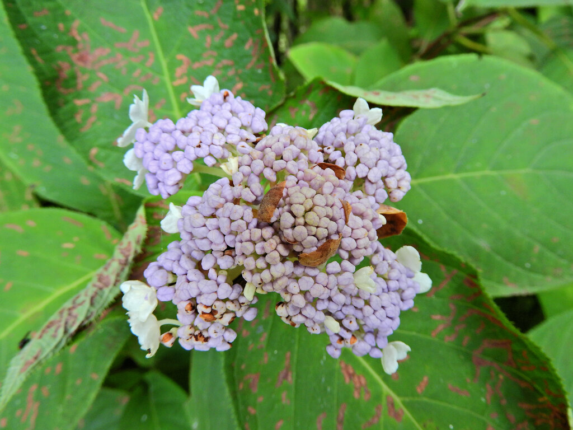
- the hydrangea flower cluster located at (273, 228) grip opening: 11.1 centimeters.
- the white sterile floret located at (136, 120) long side: 2.3 centimeters.
- the white petal cluster located at (142, 314) max extent: 2.6 centimeters.
- the white petal cluster located at (142, 314) → the white sterile floret located at (136, 120) length: 7.3 centimeters.
